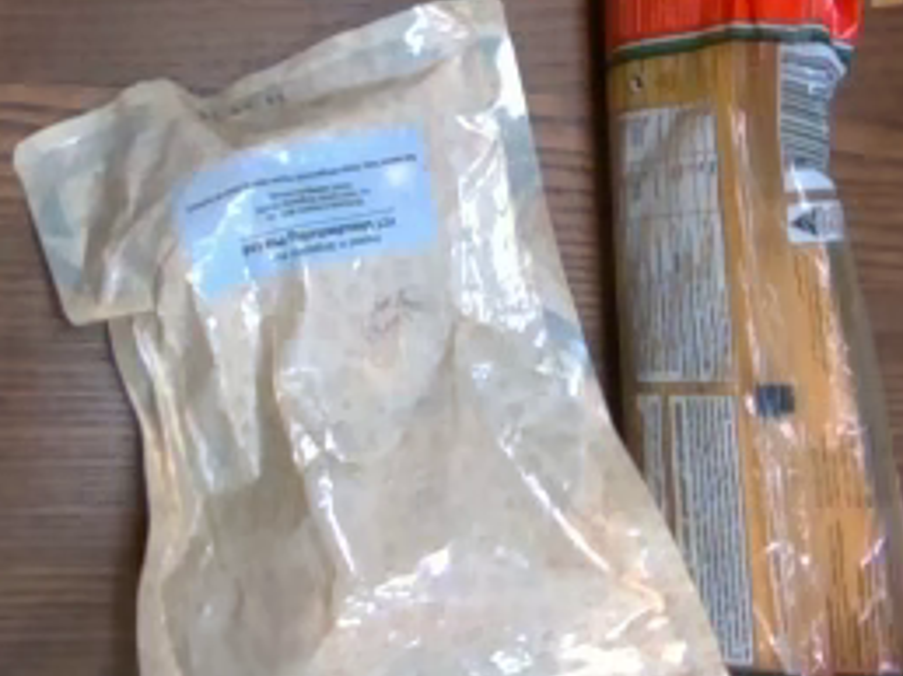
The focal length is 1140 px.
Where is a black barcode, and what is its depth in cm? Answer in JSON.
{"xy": [806, 61], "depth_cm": 30.9}
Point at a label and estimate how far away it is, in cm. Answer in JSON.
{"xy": [316, 201], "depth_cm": 30.7}
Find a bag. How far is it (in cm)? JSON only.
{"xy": [432, 674], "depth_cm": 29.7}
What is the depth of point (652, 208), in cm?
33.0
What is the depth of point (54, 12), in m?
0.332
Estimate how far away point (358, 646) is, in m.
0.293
